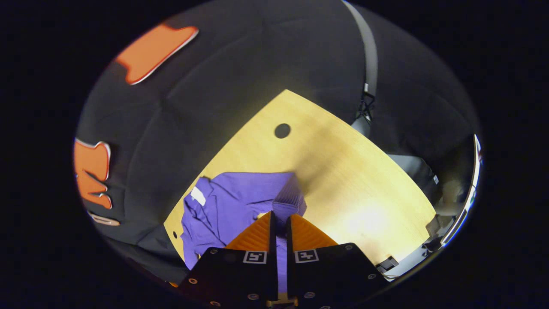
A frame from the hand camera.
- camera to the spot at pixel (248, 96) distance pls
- Its depth is about 36.2cm.
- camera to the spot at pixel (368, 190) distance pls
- Its depth is about 25.4cm.
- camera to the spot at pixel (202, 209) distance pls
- Its depth is about 43.7cm.
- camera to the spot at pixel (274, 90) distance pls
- Its depth is about 40.2cm.
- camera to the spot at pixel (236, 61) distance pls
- Its depth is about 22.9cm.
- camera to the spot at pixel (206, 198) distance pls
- Its depth is about 44.3cm.
